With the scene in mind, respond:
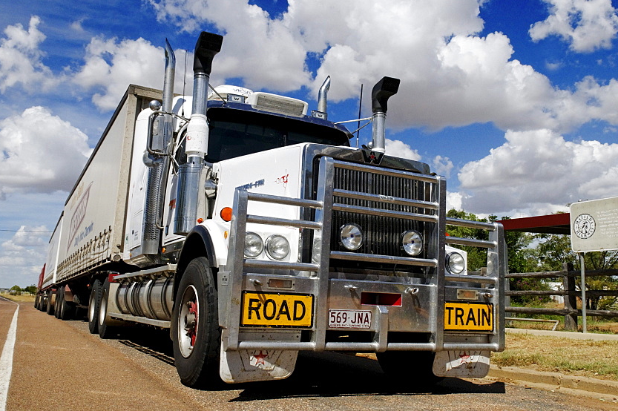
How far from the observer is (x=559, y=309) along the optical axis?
41.3 feet

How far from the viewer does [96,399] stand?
4.61 meters

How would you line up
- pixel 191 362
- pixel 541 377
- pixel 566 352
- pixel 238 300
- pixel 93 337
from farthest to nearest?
pixel 93 337, pixel 566 352, pixel 541 377, pixel 191 362, pixel 238 300

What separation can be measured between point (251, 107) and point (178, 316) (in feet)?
8.43

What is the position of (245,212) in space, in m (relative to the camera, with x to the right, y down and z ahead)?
(-0.49, 0.05, 4.47)

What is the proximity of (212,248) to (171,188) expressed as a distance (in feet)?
8.45

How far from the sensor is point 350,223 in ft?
16.2

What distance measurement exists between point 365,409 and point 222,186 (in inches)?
107

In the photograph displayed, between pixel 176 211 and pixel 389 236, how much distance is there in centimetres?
248

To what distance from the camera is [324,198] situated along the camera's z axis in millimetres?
4705

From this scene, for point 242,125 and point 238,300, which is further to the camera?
point 242,125

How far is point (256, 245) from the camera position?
15.1ft

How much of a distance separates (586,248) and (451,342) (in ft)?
23.7

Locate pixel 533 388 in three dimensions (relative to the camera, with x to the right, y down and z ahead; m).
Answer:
(2.33, 1.90, 6.07)

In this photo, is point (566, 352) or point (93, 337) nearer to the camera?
point (566, 352)

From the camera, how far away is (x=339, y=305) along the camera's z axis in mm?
4597

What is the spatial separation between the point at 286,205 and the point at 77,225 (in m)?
11.6

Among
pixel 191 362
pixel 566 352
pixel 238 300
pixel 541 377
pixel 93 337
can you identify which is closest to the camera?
pixel 238 300

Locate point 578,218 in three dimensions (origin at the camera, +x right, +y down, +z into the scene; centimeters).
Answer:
(526, 25, 1140)

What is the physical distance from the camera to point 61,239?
762 inches

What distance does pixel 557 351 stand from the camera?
7.78m

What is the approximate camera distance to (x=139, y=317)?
26.4 feet

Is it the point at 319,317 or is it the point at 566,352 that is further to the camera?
the point at 566,352
